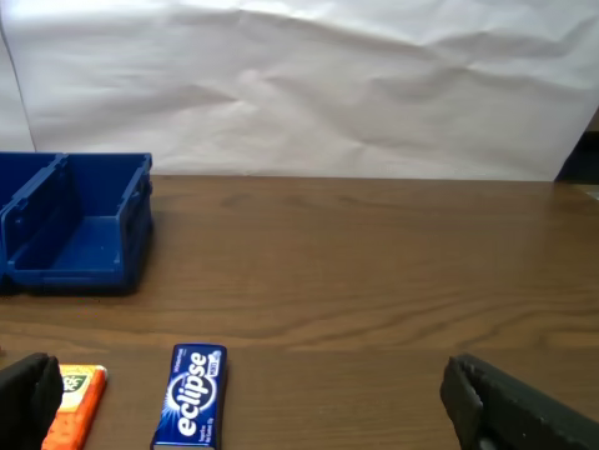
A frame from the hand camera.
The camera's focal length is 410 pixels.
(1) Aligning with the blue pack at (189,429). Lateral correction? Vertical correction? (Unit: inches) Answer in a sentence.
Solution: Aligning the claw with the blue pack at (189,429) in the end effector's frame takes 1.7 inches to the left and 5.7 inches down.
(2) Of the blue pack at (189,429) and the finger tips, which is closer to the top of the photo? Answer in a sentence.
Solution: The finger tips are closer to the top edge than the blue pack at (189,429).
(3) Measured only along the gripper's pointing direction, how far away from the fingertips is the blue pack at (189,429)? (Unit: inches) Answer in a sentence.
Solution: The gripper's remaining advance to be level with the blue pack at (189,429) is 3.3 inches.
